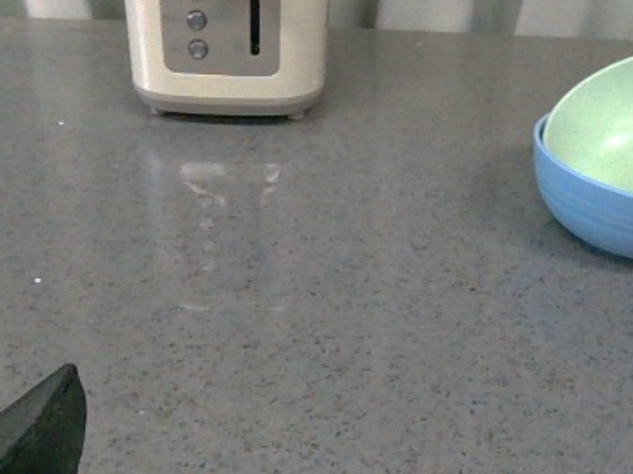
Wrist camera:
[request] Which has the larger distance to the camera, the spot at pixel column 390, row 64 or the spot at pixel column 441, row 375?
[reply] The spot at pixel column 390, row 64
[request] I need to know which of the spot at pixel column 580, row 142 and the spot at pixel column 304, row 292 is farther from the camera.
[reply] The spot at pixel column 580, row 142
[request] From the camera, how far is the spot at pixel column 22, row 423?
[reply] 8.3 cm
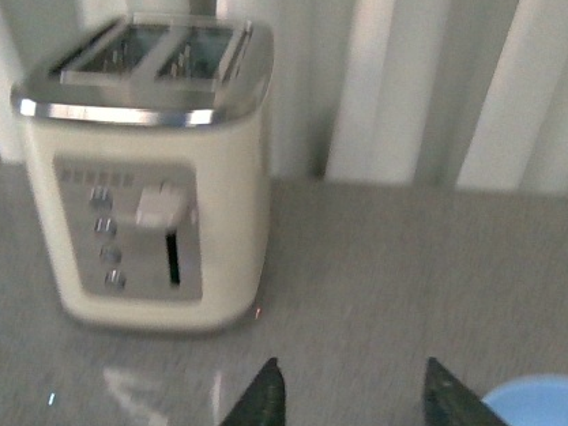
[request] Which has the larger distance to the camera, the spot at pixel column 442, row 294 or the spot at pixel column 202, row 407?
[reply] The spot at pixel column 442, row 294
[request] I need to know which of the spot at pixel column 512, row 159 and the spot at pixel column 249, row 38 is farther from the camera.
[reply] The spot at pixel column 512, row 159
[request] From the camera, how far is the spot at pixel column 372, row 15?
[reply] 53.0 cm
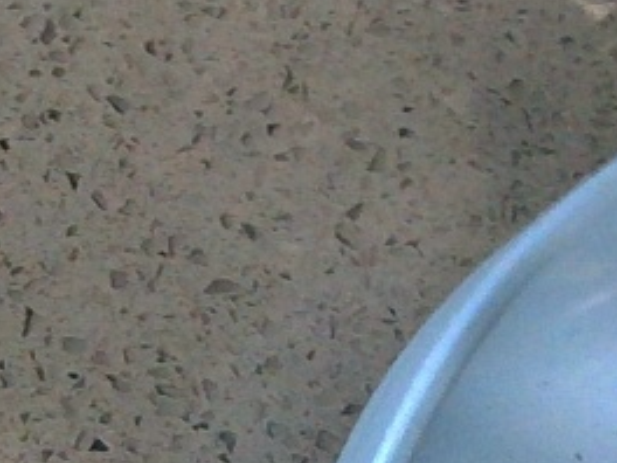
[request] Which has the larger distance to the camera, the spot at pixel column 33, row 328 or the spot at pixel column 396, row 120?
[reply] The spot at pixel column 396, row 120
[request] I need to know which of the spot at pixel column 82, row 97 and the spot at pixel column 400, row 447 is farther from the camera.
[reply] The spot at pixel column 82, row 97
[request] From the camera, how far is the spot at pixel column 562, row 316?
[reply] 12.6 cm
